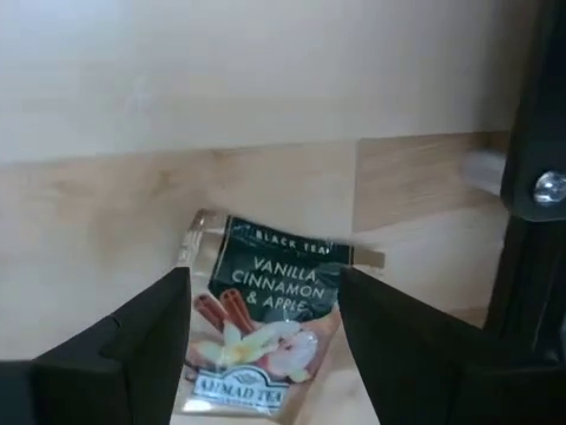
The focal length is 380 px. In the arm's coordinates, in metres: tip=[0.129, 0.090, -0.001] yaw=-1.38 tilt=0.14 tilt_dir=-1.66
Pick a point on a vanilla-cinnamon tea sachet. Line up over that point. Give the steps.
Vanilla-cinnamon tea sachet: pixel (257, 312)
Where the gripper would land: (262, 269)
Error right in the picture ≈ -0.002 m
Error up in the picture ≈ -0.014 m
Picture right, in the arm's axes = (cos(yaw), sin(yaw)) = (cos(-1.38), sin(-1.38)) = (0.190, -0.982)
Picture up, in the arm's axes = (-sin(yaw), cos(yaw)) = (0.982, 0.190)
Move = error right × picture right + error up × picture up = -0.002 × (0.190, -0.982) + (-0.014) × (0.982, 0.190) = (-0.014, -0.001) m
New position = tip + move = (0.129, 0.090) + (-0.014, -0.001) = (0.115, 0.089) m
Length of the move = √((-0.014)² + (-0.001)²) = 0.014 m
Lined up before moving (within 0.02 m)? 0.014 < 0.02, so yes
